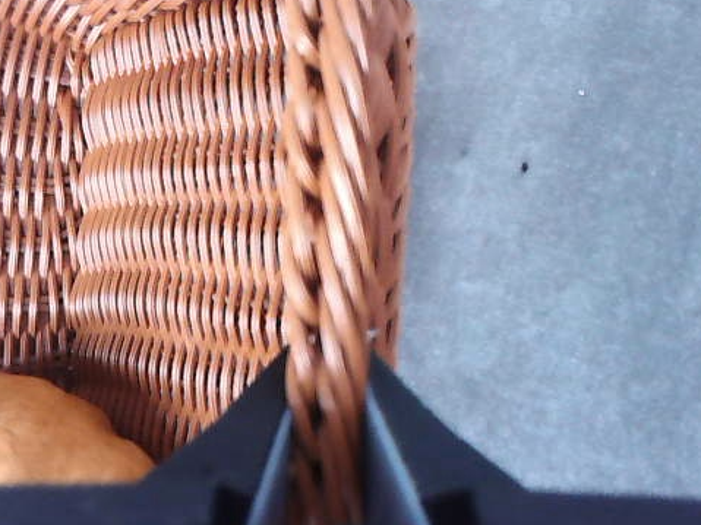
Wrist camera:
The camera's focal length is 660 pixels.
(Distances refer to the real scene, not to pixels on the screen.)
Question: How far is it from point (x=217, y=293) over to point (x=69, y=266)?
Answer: Approx. 8.6 centimeters

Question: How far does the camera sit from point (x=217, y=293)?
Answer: Approx. 21.0 centimeters

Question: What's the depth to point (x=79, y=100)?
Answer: Approx. 26.1 centimeters

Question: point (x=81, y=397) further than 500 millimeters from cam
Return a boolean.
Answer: False

